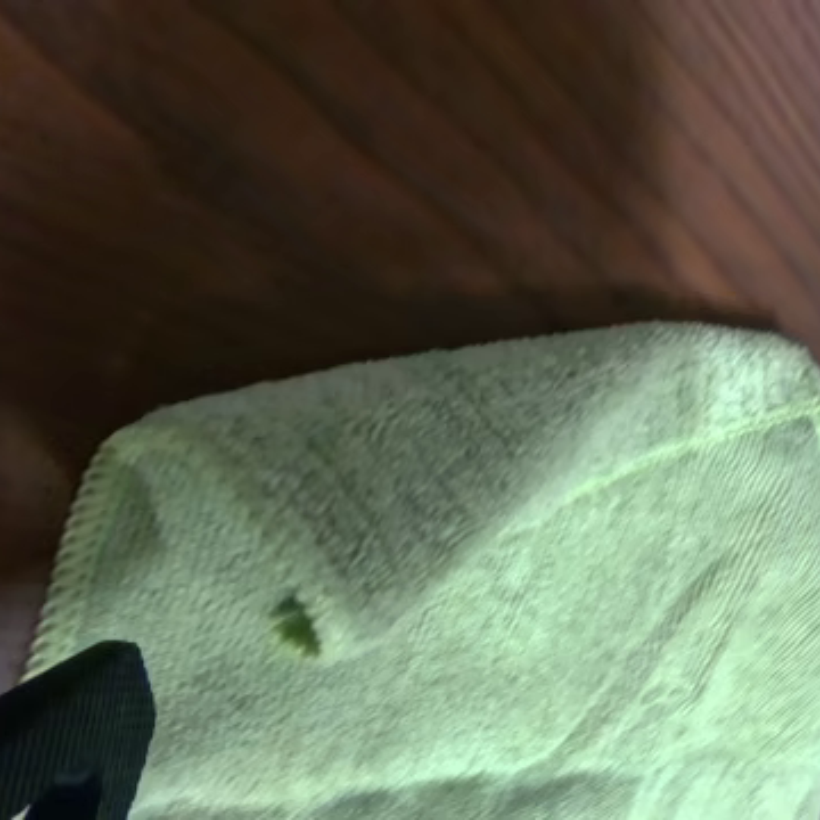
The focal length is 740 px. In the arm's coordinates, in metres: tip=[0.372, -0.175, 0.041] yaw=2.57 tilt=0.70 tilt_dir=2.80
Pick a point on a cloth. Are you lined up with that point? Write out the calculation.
Cloth: at (493, 577)
Where the gripper would land if lowered straight down: (391, 603)
Gap right in the image ≈ 0.040 m
Gap up in the image ≈ -0.020 m, ignoring height (the point only appears above the landing spot because of the viewpoint)
Image right, in the arm's axes = (cos(yaw), sin(yaw)) = (cos(2.57), sin(2.57)) = (-0.841, 0.541)
Image up, in the arm's axes = (-sin(yaw), cos(yaw)) = (-0.541, -0.841)
Move = gap right × image right + gap up × image up = 0.040 × (-0.841, 0.541) + (-0.020) × (-0.541, -0.841) = (-0.023, 0.038) m
Goal = tip + move = (0.372, -0.175) + (-0.023, 0.038) = (0.349, -0.137) m
Distance to move = √((-0.023)² + 0.038²) = 0.044 m
Lined up (within 0.02 m)? 0.044 ≥ 0.02, so no
